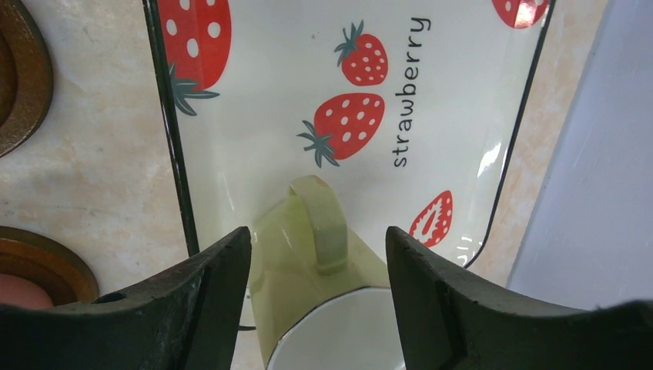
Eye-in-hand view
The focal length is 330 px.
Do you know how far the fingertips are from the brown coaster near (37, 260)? 17.2 centimeters from the fingertips.
